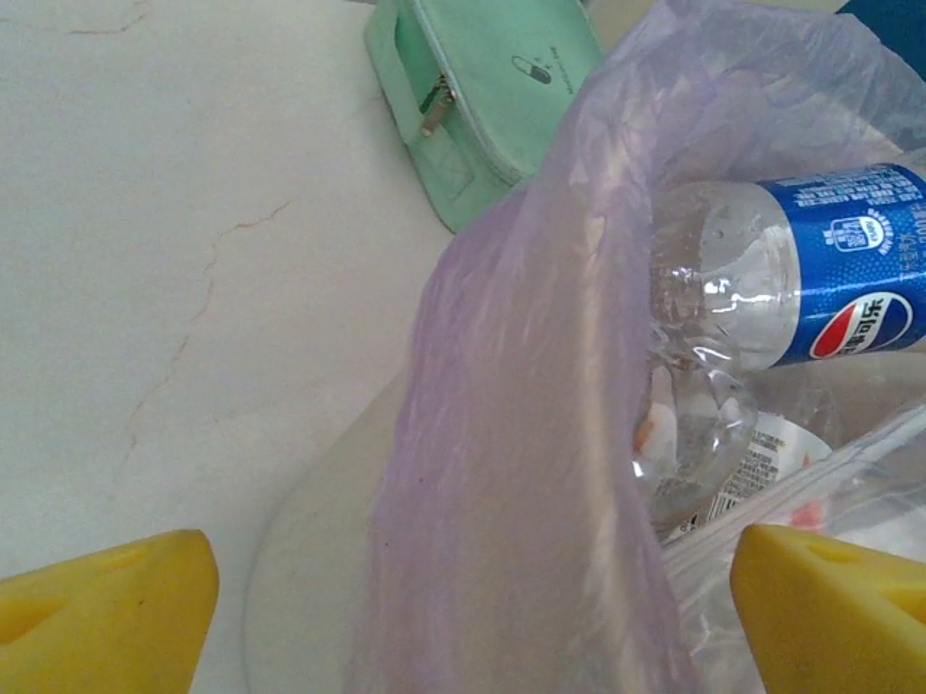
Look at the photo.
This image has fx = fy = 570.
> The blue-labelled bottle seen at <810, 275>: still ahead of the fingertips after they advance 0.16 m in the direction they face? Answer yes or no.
No.
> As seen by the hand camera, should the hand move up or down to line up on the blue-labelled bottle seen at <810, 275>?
up
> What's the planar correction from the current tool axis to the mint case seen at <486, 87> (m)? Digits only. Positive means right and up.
0.013, 0.062
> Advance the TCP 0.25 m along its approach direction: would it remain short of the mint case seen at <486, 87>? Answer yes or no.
Yes.
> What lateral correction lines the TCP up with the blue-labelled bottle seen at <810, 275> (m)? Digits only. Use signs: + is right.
0.087
